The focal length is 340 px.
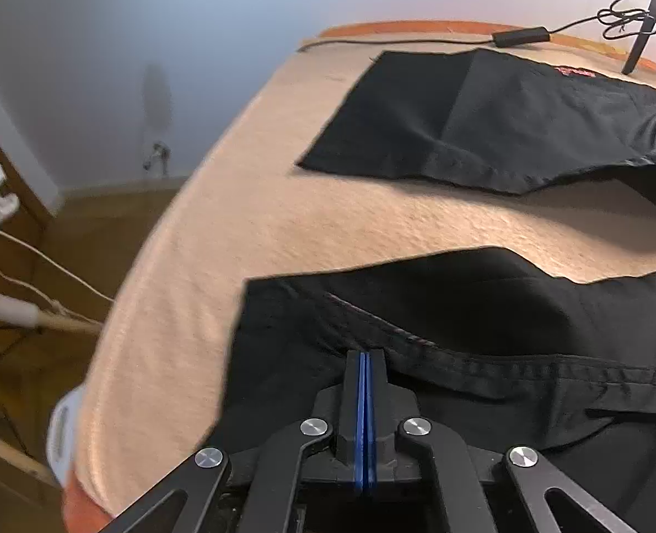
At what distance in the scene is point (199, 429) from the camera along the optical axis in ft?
0.396

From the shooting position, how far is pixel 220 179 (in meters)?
0.213

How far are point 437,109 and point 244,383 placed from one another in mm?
198

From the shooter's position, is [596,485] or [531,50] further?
[531,50]

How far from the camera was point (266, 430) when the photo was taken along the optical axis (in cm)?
10.7

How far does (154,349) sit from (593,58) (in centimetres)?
49.1

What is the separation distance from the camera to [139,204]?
2.693 feet

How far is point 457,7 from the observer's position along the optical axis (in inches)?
13.22

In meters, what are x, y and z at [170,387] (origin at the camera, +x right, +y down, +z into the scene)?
(-0.072, 0.053, 0.134)

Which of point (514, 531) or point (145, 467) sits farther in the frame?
point (145, 467)

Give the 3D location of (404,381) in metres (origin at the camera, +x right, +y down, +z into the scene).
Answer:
(0.026, 0.040, 0.111)

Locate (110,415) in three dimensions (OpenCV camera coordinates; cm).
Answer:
(-11.1, 7.2, 13.2)

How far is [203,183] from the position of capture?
0.714 feet

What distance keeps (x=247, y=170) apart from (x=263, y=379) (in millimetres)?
140

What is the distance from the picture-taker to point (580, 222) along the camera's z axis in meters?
0.131

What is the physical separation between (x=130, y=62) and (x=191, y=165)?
0.295 meters

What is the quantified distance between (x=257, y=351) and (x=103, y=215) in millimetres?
985

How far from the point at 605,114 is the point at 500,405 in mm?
234

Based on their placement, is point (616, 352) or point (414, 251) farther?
point (414, 251)

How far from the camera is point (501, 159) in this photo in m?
0.162

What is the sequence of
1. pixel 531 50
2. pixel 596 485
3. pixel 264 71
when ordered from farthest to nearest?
pixel 264 71 > pixel 531 50 > pixel 596 485

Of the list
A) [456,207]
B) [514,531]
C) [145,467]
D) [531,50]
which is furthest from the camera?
[531,50]

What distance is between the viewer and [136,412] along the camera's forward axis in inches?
5.14
